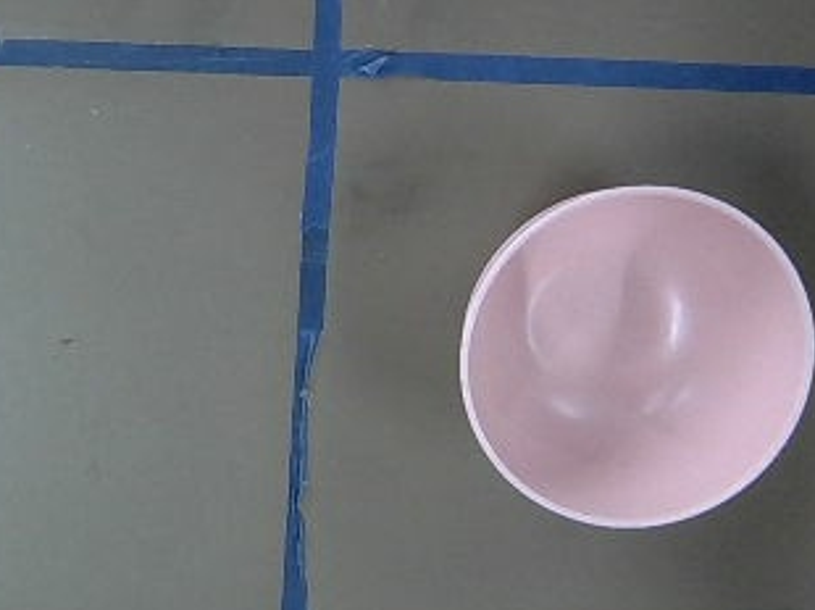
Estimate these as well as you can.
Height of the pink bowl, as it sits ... 5.0 centimeters
